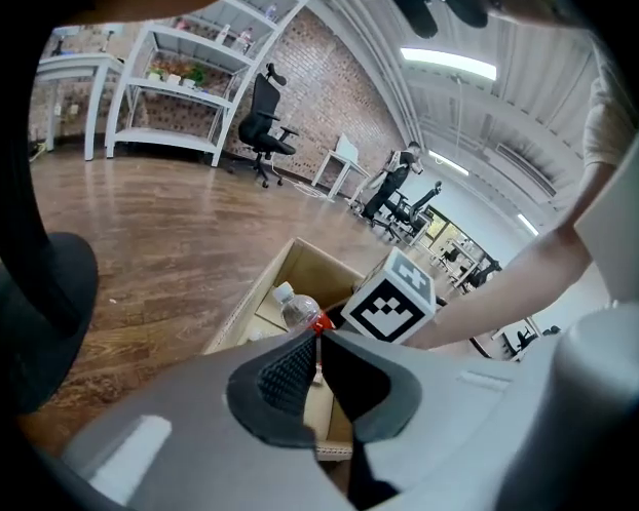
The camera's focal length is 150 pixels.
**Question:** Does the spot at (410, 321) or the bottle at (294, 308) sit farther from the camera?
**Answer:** The bottle at (294, 308).

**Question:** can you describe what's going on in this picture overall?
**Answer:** a gripper is reaching over an open cardboard box in a large room with a wooden floor and brick wall. someone's arm comes in from the right, next to a cube with a black and white marker pattern. white shelves, desks and office chairs are spread around the background.

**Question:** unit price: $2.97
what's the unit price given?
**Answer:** the unit price is $2.97.

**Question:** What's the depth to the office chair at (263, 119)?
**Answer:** 1.061 m.

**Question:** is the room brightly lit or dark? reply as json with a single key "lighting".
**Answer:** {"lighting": "bright"}

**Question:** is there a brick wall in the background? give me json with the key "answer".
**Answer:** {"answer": "yes"}

